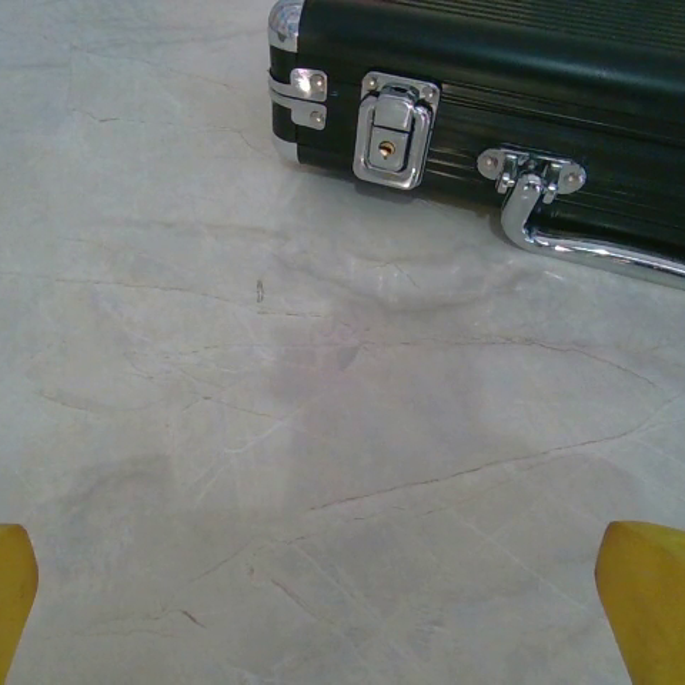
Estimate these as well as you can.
Along its own axes, the gripper should go toward the black case at pixel (x=652, y=93) by 0.101 m right and 0.067 m up.
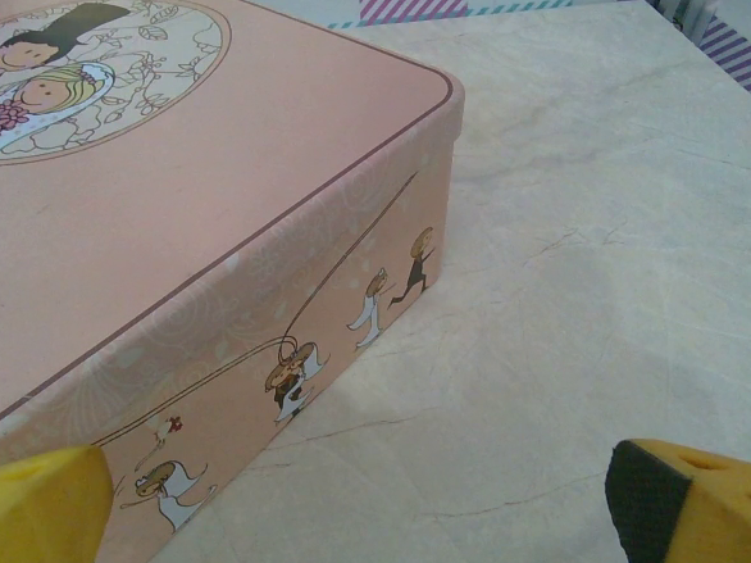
Along its own axes, the gripper should go toward the pink box at pixel (x=199, y=180) by 0.041 m left and 0.038 m up.
